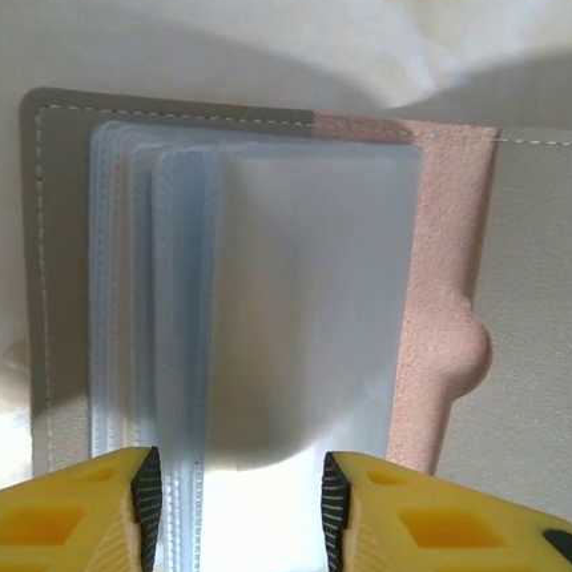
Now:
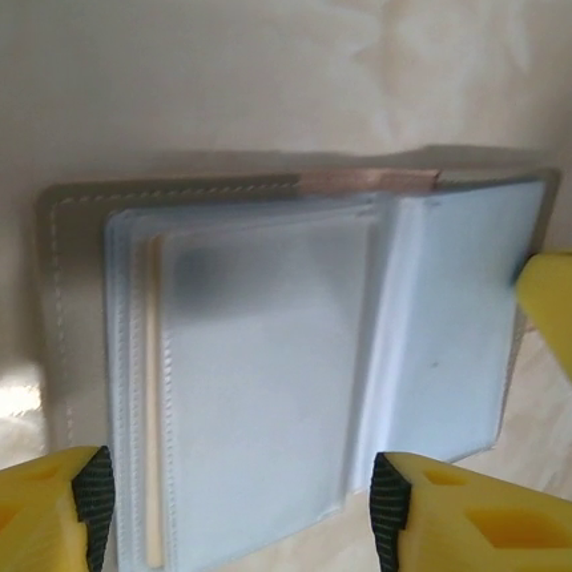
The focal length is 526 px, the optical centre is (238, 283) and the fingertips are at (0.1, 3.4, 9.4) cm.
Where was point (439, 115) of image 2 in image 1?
[492, 59]
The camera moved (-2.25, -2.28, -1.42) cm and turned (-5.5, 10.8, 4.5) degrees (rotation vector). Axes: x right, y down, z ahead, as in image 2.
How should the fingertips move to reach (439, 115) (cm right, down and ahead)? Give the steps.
Same point in image 1: (492, 59)
Lens distortion: small
With the camera's turn undone = (492, 59) rotated by (5.5, -10.8, -4.5) degrees = (368, -1)
Disparity in y = -1 - 115 = -116 px
Pixels from centre = -1 - 283 = -284 px
Depth = (focal length * move down - pixels from centre * move ahead) / disparity = (526 * (-2.28) - (-284) * (-1.42)) / (-116) = (-1199.28 - 403.28) / (-116) = -1602.56 / (-116) = 13.8 cm
Right of the camera = (x - centre x) * depth / focal length = (439 - 238) * 13.8 / 526 = 5.3 cm
Down from the camera = (y - centre y) * depth / focal length = (115 - 283) * 13.8 / 526 = -4.4 cm
Offset = (right, down, depth) - fingertips = (5.3, -4.4, 13.8) - (0.1, 3.4, 9.4) = (5.2, -7.8, 4.4) cm
Would the fingertips close on that exact spot? no
